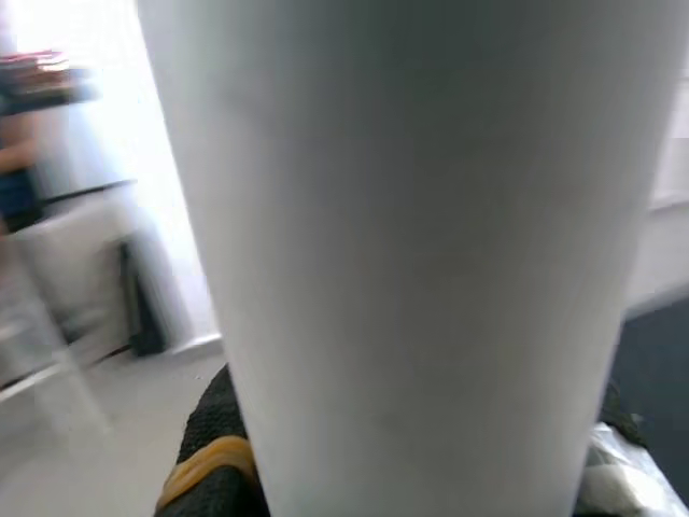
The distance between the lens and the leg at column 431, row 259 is 0.041 meters.
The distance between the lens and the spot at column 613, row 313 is 0.051 meters.
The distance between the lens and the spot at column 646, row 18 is 0.036 meters.
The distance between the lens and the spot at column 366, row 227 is 0.041 meters.
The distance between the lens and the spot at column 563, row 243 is 0.042 meters.
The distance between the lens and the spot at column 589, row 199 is 0.041 meters.
